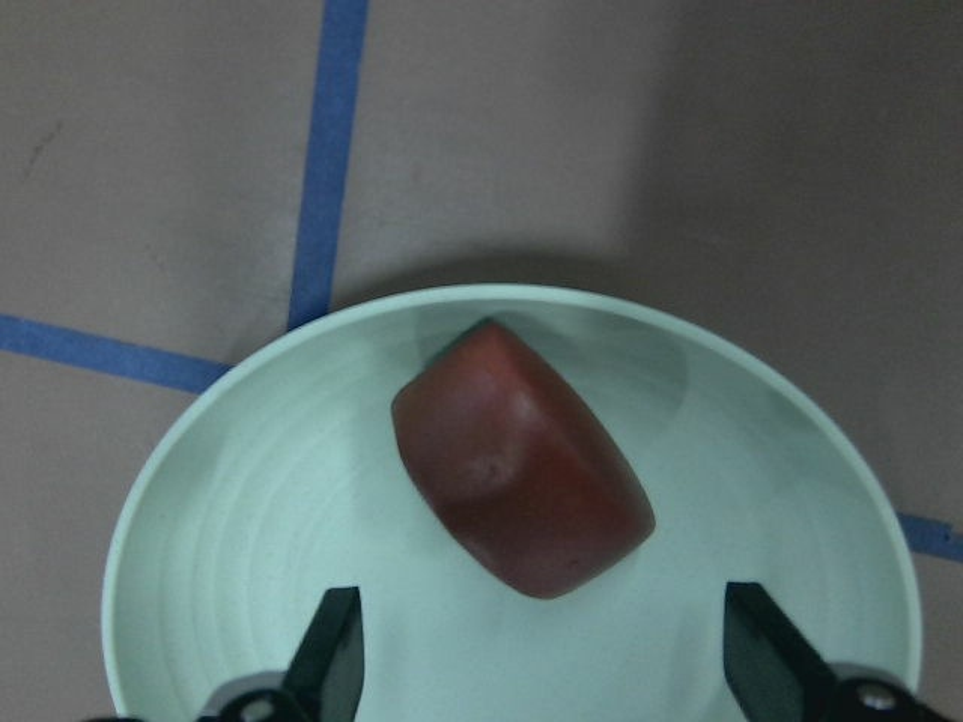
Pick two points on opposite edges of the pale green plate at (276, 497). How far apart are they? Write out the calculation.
Actual size ≈ 17.2 cm
Edges: (127, 503), (887, 503)
Size in the image = 887 − 127 = 760 px
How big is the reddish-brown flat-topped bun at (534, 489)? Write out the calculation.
Actual size ≈ 5.8 cm
Edges: (436, 362), (598, 573)
Size in the image = √((598 − 436)² + (573 − 362)²) = 266 px
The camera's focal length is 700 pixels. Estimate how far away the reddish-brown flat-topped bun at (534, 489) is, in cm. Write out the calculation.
Depth = focal length × actual size / size in the image = 700 × 5.8 / 266 = 15.3 cm
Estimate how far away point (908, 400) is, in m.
0.18
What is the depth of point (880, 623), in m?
0.17
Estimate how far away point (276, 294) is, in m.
0.18
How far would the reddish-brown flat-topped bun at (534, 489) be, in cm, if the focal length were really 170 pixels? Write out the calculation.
Depth = focal length × actual size / size in the image = 170 × 5.8 / 266 = 3.7 cm
